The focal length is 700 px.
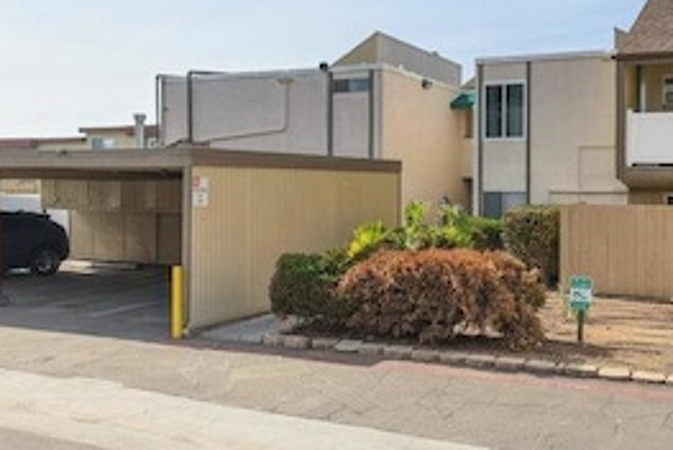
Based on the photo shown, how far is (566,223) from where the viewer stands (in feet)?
43.1

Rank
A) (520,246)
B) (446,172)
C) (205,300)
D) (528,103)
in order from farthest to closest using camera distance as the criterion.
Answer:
(446,172)
(528,103)
(520,246)
(205,300)

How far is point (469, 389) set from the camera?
7614 millimetres

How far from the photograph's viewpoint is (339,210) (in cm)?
1405

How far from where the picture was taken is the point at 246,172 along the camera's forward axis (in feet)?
39.7

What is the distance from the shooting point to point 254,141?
21341mm

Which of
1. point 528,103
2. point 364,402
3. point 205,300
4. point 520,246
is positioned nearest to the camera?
point 364,402

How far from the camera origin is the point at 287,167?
1282 cm

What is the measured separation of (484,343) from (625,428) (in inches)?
123

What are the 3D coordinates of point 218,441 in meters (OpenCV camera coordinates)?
(-0.93, 1.90, 6.76)

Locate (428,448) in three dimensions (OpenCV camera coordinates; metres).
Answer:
(0.83, 1.92, 6.10)

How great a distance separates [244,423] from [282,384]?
119cm

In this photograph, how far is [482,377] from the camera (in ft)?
26.4

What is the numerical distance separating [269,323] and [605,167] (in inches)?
349

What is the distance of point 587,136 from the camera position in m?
16.0

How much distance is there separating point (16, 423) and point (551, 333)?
6.23 metres

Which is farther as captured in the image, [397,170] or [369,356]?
[397,170]

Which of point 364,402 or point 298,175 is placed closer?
point 364,402

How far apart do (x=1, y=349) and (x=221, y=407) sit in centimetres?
468

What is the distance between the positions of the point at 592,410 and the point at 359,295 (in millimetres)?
3873

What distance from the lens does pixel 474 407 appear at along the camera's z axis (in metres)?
7.04

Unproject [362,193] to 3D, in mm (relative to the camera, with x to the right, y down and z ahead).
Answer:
(633, -666, 14662)

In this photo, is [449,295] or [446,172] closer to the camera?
[449,295]
